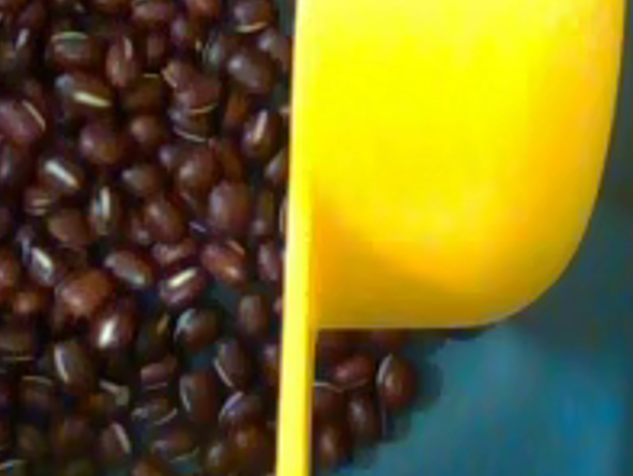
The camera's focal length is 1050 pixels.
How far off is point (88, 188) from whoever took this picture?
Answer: 155mm
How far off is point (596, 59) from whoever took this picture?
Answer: 99mm
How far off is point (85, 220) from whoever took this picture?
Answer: 155mm
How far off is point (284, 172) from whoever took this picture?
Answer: 158mm
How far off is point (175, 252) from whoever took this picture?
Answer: 155mm
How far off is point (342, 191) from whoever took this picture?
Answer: 98mm
